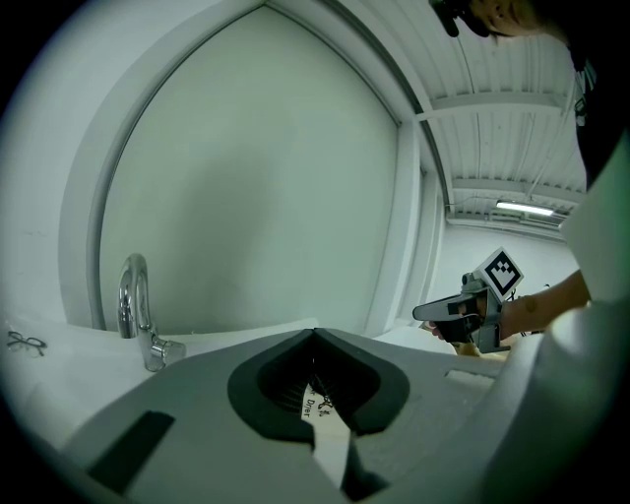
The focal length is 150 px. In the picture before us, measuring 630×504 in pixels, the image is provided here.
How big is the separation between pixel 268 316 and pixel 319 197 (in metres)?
0.568

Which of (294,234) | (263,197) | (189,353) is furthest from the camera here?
(294,234)

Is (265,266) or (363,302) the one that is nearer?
(265,266)

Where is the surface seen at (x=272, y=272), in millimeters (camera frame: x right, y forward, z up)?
(-163, 560, -73)

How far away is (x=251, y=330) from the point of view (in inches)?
15.73

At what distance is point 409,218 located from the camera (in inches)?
42.82

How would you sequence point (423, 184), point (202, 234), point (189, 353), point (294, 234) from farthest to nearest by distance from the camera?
1. point (423, 184)
2. point (294, 234)
3. point (202, 234)
4. point (189, 353)

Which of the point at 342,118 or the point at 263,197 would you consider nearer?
the point at 263,197

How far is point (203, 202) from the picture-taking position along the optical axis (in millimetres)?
376

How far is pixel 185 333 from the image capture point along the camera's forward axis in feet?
1.205

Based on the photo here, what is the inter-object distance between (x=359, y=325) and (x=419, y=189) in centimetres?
201.0

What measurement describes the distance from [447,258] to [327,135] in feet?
13.357

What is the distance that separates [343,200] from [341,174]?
13.9 centimetres

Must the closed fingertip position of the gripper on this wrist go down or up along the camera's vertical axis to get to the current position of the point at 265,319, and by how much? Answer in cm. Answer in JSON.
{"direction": "down", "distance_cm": 21.7}

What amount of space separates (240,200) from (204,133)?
10.19 inches

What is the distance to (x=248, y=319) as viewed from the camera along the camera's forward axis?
516 millimetres

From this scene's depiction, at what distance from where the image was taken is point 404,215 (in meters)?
1.120

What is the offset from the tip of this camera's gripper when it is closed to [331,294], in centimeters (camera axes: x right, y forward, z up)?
(8.7, 70.5, -18.0)

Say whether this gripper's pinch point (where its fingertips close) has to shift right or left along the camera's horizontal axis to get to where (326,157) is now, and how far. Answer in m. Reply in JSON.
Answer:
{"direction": "right", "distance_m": 0.051}

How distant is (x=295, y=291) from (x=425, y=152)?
7.496ft

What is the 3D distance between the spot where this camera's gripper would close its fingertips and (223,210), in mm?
468

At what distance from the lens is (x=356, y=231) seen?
888 mm

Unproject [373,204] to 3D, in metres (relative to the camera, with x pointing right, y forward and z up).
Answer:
(0.418, 0.982, 0.347)

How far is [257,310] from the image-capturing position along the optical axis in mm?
537

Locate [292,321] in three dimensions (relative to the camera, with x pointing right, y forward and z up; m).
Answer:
(-0.100, 0.658, -0.319)

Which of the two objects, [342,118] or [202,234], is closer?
[202,234]

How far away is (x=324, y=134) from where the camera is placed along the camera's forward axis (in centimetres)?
62.1
